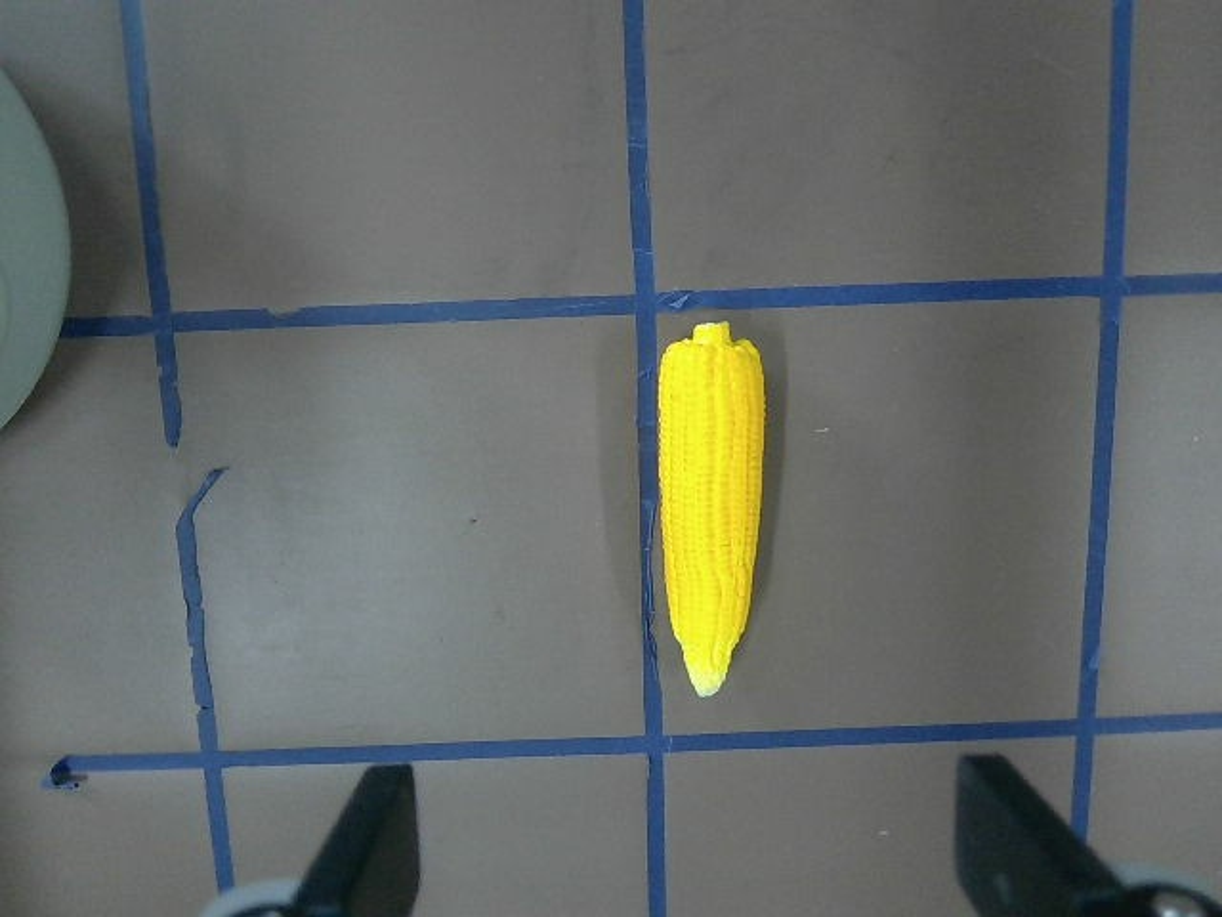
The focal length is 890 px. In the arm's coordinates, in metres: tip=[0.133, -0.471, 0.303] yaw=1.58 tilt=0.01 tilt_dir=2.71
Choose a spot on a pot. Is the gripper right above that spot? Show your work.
Pot: pixel (21, 230)
Spot straight below the gripper: (636, 510)
Offset right in the image ≈ -0.282 m
Offset up in the image ≈ 0.145 m
Image right, in the arm's axes = (cos(yaw), sin(yaw)) = (cos(1.58), sin(1.58)) = (-0.009, 1.000)
Image up, in the arm's axes = (-sin(yaw), cos(yaw)) = (-1.000, -0.009)
Move = offset right × image right + offset up × image up = -0.282 × (-0.009, 1.000) + 0.145 × (-1.000, -0.009) = (-0.142, -0.283) m
Goal = tip + move = (0.133, -0.471) + (-0.142, -0.283) = (-0.009, -0.754) m
Length of the move = √((-0.142)² + (-0.283)²) = 0.317 m
Lined up (within 0.02 m)? 0.317 ≥ 0.02, so no
